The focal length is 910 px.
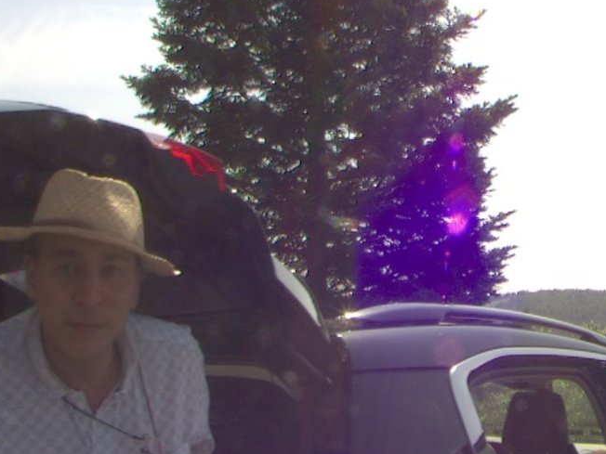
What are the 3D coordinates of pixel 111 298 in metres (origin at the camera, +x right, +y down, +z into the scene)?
(-0.34, 0.13, 1.72)

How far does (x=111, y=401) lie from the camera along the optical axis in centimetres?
164

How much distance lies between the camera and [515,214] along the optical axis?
1329cm

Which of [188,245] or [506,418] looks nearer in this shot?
[188,245]

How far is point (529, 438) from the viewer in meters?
3.22

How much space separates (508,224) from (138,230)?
39.4 ft

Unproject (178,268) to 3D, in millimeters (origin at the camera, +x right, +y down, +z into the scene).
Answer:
(-226, 77, 1747)

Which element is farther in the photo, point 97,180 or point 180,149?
point 180,149

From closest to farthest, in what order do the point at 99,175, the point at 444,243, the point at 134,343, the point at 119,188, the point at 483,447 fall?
1. the point at 99,175
2. the point at 119,188
3. the point at 134,343
4. the point at 483,447
5. the point at 444,243

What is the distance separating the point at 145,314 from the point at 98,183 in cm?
27

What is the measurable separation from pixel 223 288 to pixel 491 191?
11.4 metres

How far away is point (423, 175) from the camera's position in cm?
1291

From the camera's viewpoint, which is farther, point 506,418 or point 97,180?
point 506,418

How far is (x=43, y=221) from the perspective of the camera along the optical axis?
1.38 metres

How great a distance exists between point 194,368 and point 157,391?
13 centimetres

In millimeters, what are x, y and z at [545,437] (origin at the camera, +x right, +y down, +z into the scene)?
(869, 723, 3149)

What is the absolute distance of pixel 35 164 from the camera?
142 centimetres

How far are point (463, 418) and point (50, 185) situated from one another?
1275 mm

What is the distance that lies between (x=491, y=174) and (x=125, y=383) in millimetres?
11880

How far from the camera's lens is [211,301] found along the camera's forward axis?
1.78 m

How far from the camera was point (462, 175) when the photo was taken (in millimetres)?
13064

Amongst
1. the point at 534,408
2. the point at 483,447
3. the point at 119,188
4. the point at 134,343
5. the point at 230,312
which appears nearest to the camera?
the point at 119,188

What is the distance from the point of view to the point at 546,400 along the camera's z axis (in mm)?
3214
